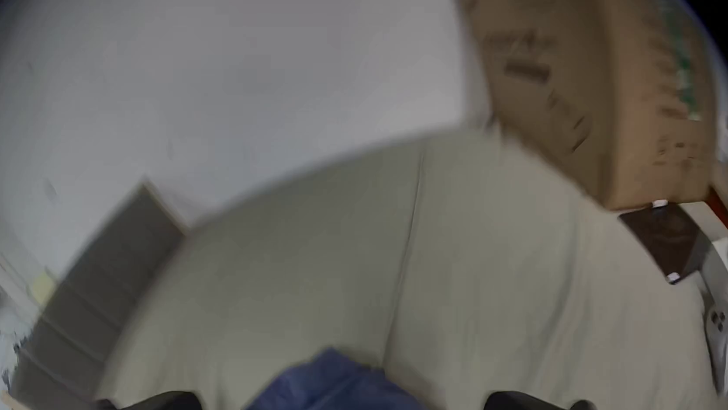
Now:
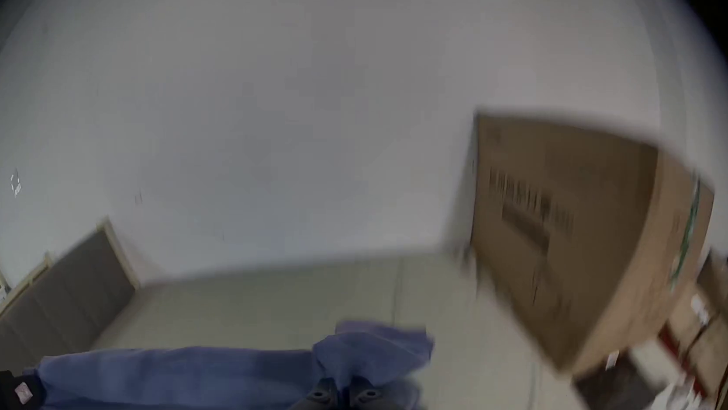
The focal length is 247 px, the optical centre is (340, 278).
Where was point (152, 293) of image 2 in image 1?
[198, 232]
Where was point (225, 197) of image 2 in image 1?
[246, 121]
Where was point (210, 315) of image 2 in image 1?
[249, 221]
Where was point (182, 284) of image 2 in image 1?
[224, 213]
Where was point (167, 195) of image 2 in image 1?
[194, 138]
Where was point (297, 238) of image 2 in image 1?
[320, 140]
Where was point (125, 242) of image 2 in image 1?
[167, 195]
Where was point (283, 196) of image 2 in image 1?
[297, 104]
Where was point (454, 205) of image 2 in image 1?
[464, 79]
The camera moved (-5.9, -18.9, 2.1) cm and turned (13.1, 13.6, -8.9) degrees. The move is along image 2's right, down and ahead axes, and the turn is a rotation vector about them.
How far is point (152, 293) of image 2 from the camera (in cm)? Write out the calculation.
In image 1: (198, 232)
Lens distortion: too large to triangulate
Depth ≈ 86.8 cm
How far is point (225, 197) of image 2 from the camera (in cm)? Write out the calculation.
In image 1: (246, 121)
Lens distortion: too large to triangulate
Depth ≈ 76.5 cm
